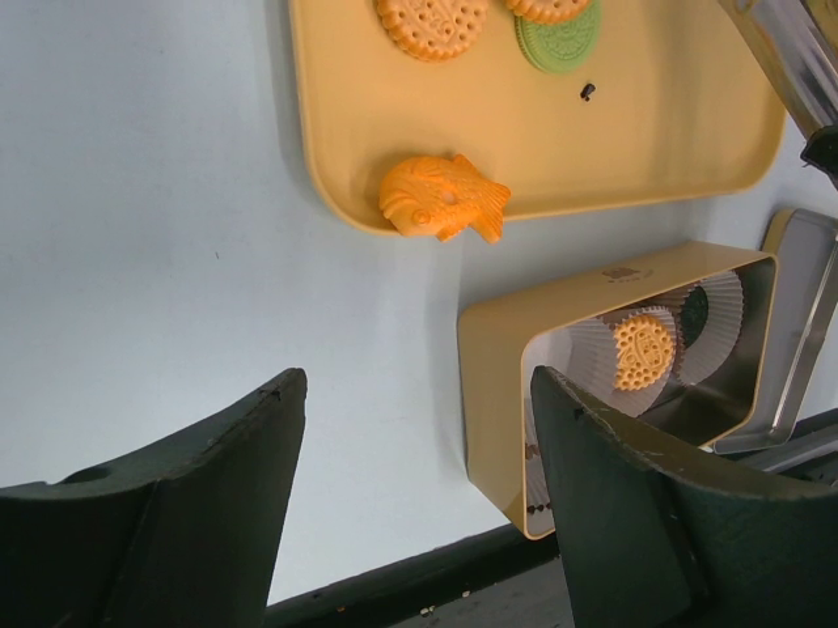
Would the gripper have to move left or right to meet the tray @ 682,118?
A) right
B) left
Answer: A) right
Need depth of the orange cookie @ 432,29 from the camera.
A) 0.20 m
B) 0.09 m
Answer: A) 0.20 m
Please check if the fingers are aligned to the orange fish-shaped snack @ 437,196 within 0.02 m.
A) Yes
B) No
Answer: A) Yes
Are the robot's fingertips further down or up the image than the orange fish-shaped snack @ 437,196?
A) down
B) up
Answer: A) down
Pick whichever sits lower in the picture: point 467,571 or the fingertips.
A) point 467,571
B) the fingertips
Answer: A) point 467,571
